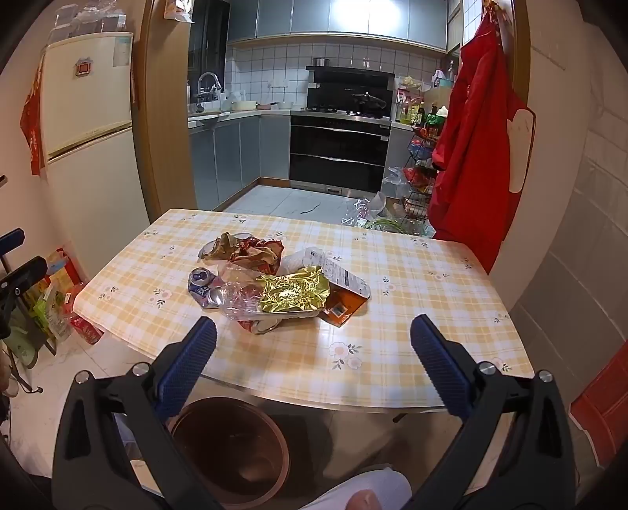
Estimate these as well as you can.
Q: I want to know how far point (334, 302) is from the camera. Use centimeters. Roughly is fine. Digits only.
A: 51
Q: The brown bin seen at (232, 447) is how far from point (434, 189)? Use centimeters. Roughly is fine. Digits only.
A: 127
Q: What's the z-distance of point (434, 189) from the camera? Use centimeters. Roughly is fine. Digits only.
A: 101
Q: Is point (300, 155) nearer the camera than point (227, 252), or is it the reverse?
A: point (227, 252)
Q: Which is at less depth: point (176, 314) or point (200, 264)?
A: point (176, 314)
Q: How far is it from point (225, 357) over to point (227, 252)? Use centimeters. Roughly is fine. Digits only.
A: 23
